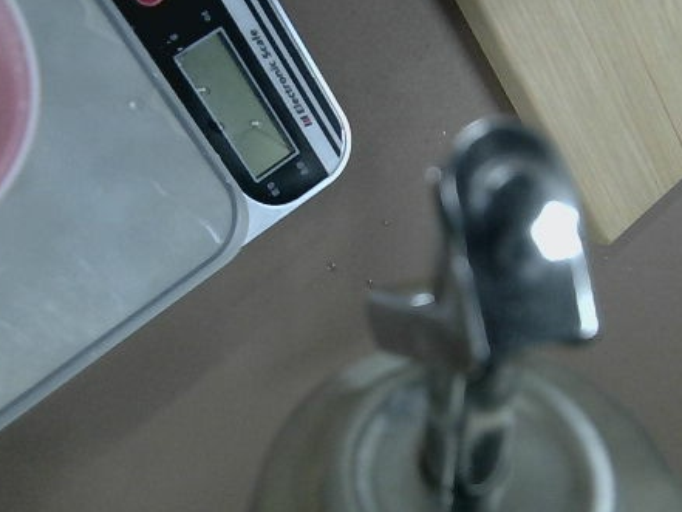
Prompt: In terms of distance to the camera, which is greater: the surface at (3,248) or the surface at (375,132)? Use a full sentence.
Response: Of the surface at (3,248) and the surface at (375,132), the one with the larger depth is the surface at (375,132).

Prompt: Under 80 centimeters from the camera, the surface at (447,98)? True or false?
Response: True.

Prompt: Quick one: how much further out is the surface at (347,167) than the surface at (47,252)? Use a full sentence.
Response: Behind the surface at (47,252), at a greater camera distance, sits the surface at (347,167), by 7.2 centimeters.

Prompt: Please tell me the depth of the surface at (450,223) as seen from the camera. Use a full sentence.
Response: The estimated depth of the surface at (450,223) from the camera is 12.2 centimeters.

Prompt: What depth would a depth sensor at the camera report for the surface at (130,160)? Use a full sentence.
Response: In camera coordinates, the surface at (130,160) has a depth of 24.5 centimeters.

